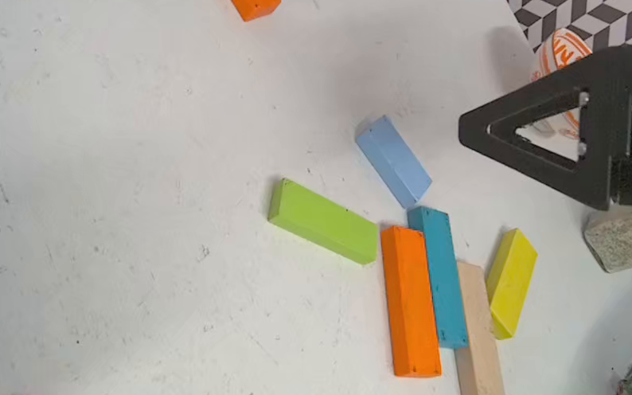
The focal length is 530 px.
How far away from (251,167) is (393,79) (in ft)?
0.591

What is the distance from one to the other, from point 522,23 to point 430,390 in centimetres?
49.8

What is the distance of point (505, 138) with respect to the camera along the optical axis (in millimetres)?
282

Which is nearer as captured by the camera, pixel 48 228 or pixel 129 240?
pixel 48 228

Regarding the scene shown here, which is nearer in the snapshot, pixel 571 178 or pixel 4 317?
pixel 4 317

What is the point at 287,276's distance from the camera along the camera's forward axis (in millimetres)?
316

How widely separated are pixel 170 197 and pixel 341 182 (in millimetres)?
128

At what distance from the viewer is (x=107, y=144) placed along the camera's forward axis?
27.0 centimetres

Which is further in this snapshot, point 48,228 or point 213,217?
point 213,217

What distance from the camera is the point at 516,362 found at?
41.9 cm

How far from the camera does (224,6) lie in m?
0.356

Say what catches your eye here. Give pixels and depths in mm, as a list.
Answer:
- pale blue block (393, 160): 393 mm

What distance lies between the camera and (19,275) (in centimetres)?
22.6

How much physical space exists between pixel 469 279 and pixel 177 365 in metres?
0.228

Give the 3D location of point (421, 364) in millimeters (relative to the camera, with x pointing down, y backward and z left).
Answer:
(95, -343, -63)

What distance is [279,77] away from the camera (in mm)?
366

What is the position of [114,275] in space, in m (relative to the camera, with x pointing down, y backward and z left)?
(0.035, -0.252, 0.096)

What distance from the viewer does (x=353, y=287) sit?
1.131ft
